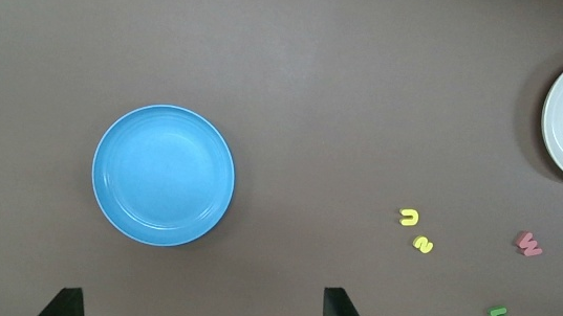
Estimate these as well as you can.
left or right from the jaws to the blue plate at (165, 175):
left
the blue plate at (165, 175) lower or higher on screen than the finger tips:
higher
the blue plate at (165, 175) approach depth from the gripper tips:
42 cm
